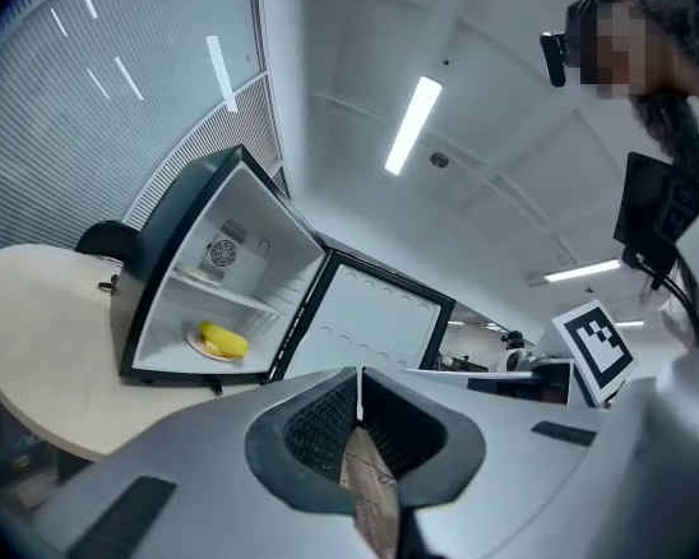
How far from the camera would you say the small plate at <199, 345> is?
about 0.405 m
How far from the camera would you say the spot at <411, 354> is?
about 0.514 m
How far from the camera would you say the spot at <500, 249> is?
about 3.331 m
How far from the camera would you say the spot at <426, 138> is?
about 2.250 m
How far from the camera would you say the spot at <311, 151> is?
about 2.614 m
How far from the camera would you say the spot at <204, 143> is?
about 0.997 m
